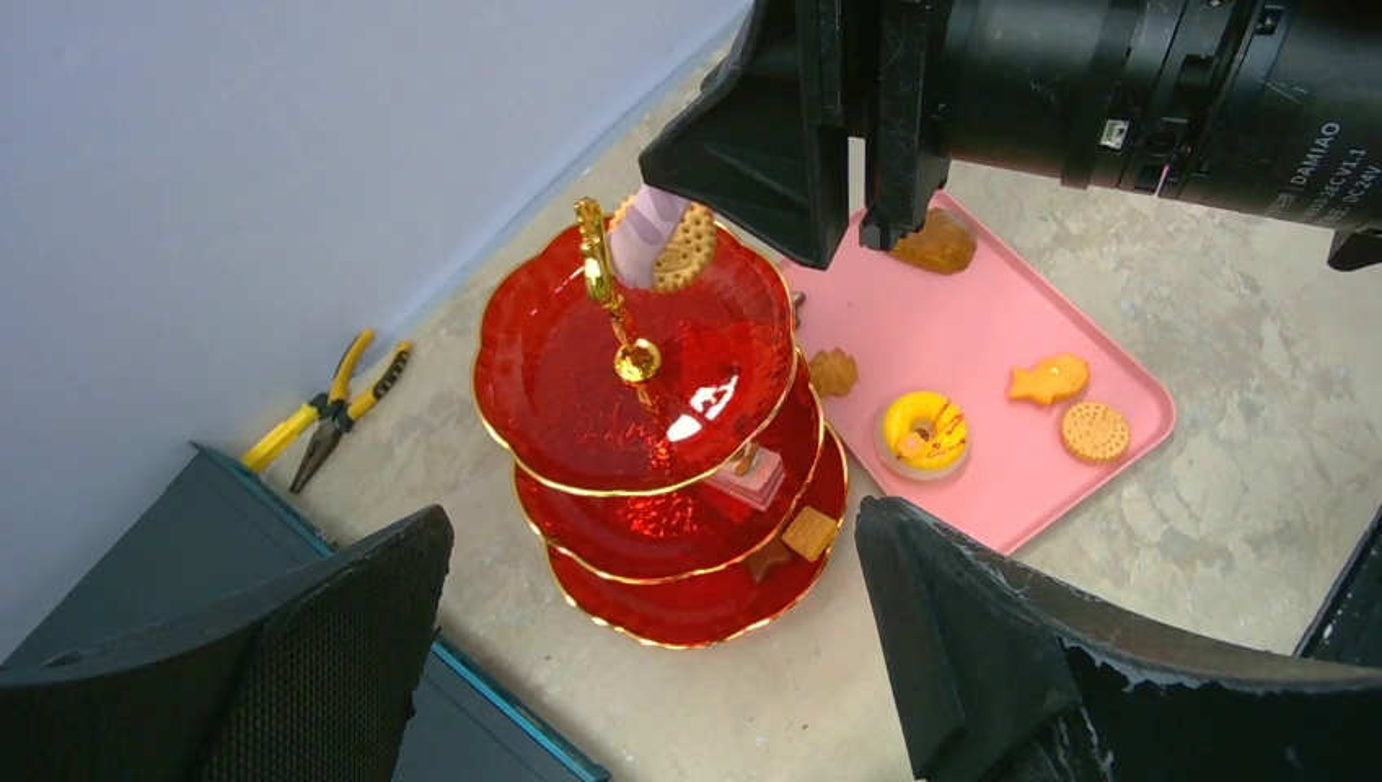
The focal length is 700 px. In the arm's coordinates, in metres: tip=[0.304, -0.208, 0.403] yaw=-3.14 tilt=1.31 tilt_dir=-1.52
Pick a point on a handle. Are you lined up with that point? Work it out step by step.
Handle: at (600, 269)
Spot straight below the gripper: (776, 685)
Offset right in the image ~ -0.041 m
Offset up in the image ~ 0.118 m
Image right, in the arm's axes = (cos(yaw), sin(yaw)) = (cos(-3.14), sin(-3.14)) = (-1.000, -0.002)
Image up, in the arm's axes = (-sin(yaw), cos(yaw)) = (0.002, -1.000)
Move = offset right * image right + offset up * image up = -0.041 * (-1.000, -0.002) + 0.118 * (0.002, -1.000) = (0.041, -0.118) m
New position = tip + move = (0.304, -0.208) + (0.041, -0.118) = (0.345, -0.326) m
Distance to move = sqrt(0.041**2 + (-0.118)**2) = 0.125 m
Lined up (within 0.02 m)? 0.125 >= 0.02, so no
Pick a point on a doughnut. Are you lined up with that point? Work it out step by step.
Doughnut: at (923, 434)
Spot straight below the gripper: (776, 685)
Offset right in the image ~ 0.120 m
Offset up in the image ~ 0.173 m
Image right, in the arm's axes = (cos(yaw), sin(yaw)) = (cos(-3.14), sin(-3.14)) = (-1.000, -0.002)
Image up, in the arm's axes = (-sin(yaw), cos(yaw)) = (0.002, -1.000)
Move = offset right * image right + offset up * image up = 0.120 * (-1.000, -0.002) + 0.173 * (0.002, -1.000) = (-0.120, -0.173) m
New position = tip + move = (0.304, -0.208) + (-0.120, -0.173) = (0.184, -0.381) m
Distance to move = sqrt((-0.120)**2 + (-0.173)**2) = 0.211 m
Lined up (within 0.02 m)? 0.211 >= 0.02, so no
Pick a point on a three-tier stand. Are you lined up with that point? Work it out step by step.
Three-tier stand: at (563, 383)
Spot straight below the gripper: (776, 685)
Offset right in the image ~ -0.085 m
Offset up in the image ~ 0.119 m
Image right, in the arm's axes = (cos(yaw), sin(yaw)) = (cos(-3.14), sin(-3.14)) = (-1.000, -0.002)
Image up, in the arm's axes = (-sin(yaw), cos(yaw)) = (0.002, -1.000)
Move = offset right * image right + offset up * image up = -0.085 * (-1.000, -0.002) + 0.119 * (0.002, -1.000) = (0.085, -0.119) m
New position = tip + move = (0.304, -0.208) + (0.085, -0.119) = (0.389, -0.327) m
Distance to move = sqrt(0.085**2 + (-0.119)**2) = 0.146 m
Lined up (within 0.02 m)? 0.146 >= 0.02, so no
